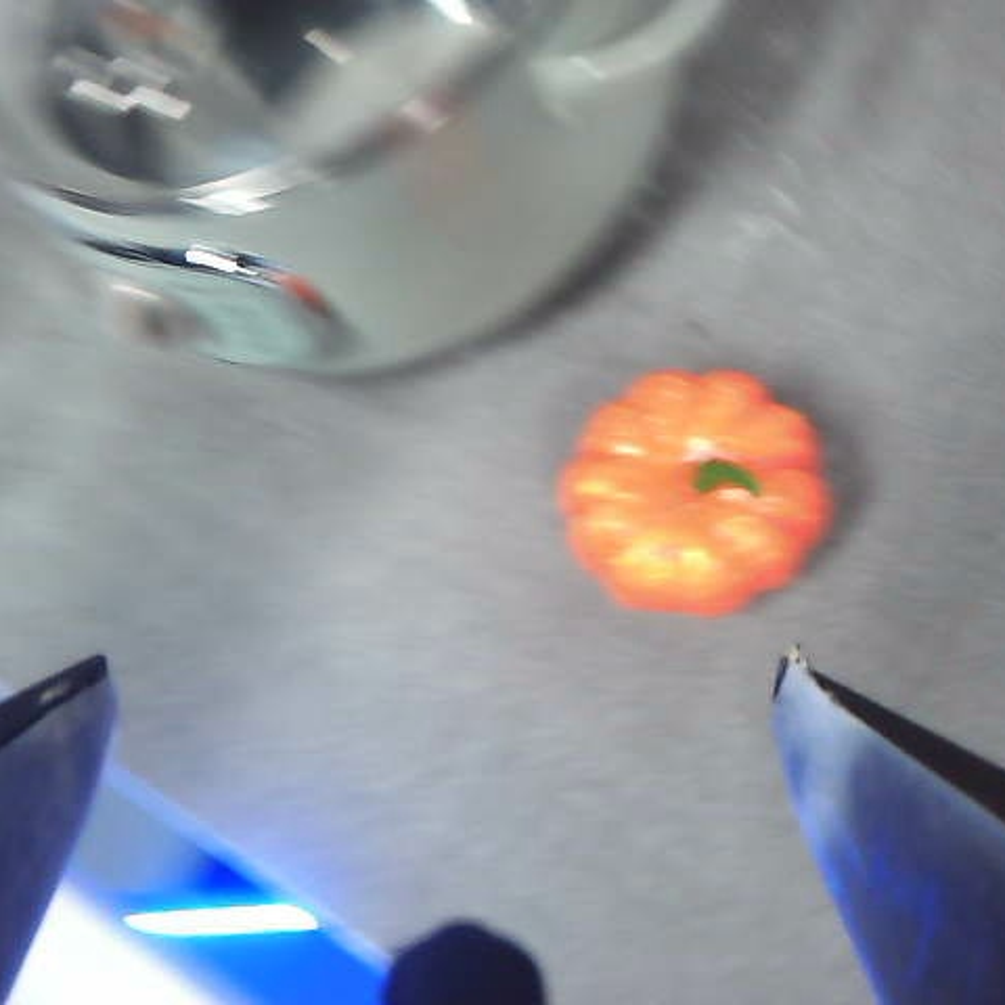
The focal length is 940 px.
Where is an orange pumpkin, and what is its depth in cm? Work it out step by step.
Position in the image: (694, 490)
Edges: (560, 493), (828, 493)
Span in pixels = 828 − 560 = 268 px
Actual span ≈ 8.2 cm
Depth = focal length × actual span ÷ span in pixels = 940 × 8.2 ÷ 268 = 28.8 cm
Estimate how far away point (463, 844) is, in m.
0.327
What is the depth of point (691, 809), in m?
0.310
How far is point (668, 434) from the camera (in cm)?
29.8
